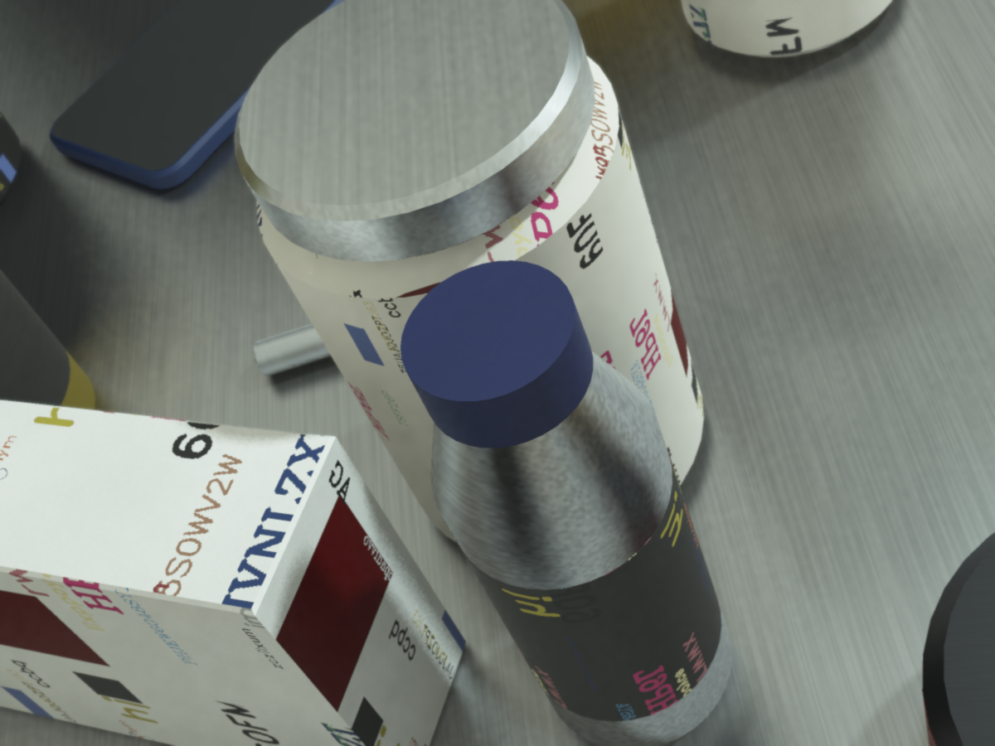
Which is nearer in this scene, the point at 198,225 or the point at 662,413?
the point at 662,413

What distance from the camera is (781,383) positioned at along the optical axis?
1.164 feet

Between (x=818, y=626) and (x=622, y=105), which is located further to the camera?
(x=622, y=105)

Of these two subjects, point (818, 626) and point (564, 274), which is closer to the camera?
point (564, 274)

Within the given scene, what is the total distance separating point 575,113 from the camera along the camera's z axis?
261 mm

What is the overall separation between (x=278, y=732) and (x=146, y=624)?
47 millimetres

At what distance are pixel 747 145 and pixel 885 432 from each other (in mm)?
112

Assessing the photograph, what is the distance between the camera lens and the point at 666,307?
0.311 meters

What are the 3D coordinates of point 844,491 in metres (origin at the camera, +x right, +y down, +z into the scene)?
(0.082, 0.028, 0.330)

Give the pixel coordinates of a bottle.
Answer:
(567,506)

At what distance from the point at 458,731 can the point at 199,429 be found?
0.095m

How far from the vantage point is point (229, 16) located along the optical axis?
52.0 centimetres

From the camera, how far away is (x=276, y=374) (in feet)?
1.340

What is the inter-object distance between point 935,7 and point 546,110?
221 mm

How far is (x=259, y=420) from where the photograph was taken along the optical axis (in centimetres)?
39.9

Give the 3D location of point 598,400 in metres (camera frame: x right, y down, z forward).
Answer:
(0.017, 0.005, 0.238)

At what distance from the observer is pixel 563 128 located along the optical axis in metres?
0.258

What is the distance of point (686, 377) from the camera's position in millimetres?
330
